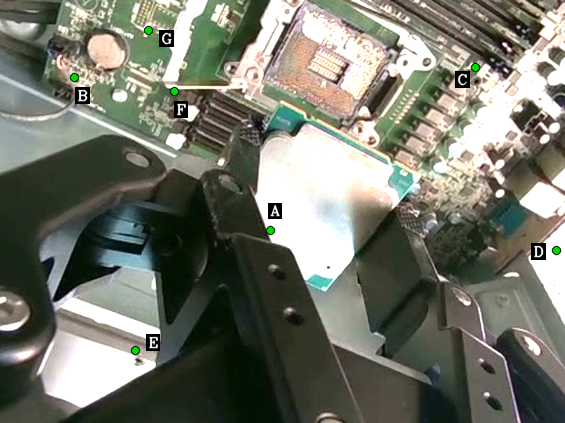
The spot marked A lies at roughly 15.3 centimetres from the camera.
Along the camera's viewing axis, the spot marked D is 29.6 centimetres out.
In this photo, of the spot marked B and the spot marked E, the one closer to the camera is the spot marked E.
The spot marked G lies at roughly 28.1 centimetres from the camera.
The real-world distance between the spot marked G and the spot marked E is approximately 17.4 centimetres.
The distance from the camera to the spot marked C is 28.6 centimetres.
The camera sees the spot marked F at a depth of 30.0 centimetres.
